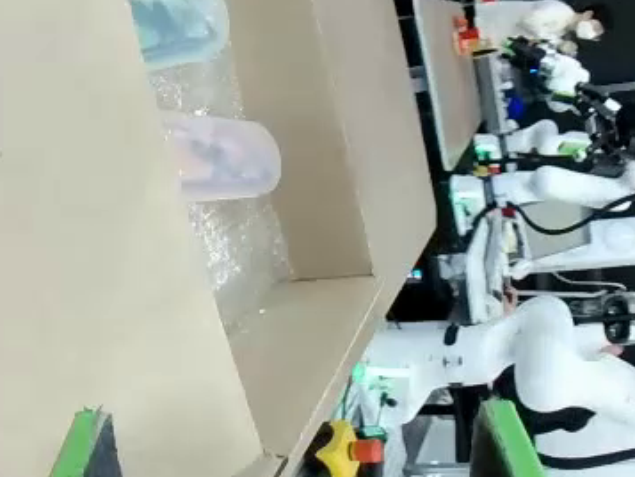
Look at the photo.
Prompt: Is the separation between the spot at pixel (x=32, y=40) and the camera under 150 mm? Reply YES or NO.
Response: NO.

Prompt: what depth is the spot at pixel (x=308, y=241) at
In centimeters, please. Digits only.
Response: 54.1

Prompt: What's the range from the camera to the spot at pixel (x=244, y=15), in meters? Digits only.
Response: 0.474

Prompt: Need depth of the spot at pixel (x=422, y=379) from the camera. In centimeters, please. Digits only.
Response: 117.7

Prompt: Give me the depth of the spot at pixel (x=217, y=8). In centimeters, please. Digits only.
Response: 45.6

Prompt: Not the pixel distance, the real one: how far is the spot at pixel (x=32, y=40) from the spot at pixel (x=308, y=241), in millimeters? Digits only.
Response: 342

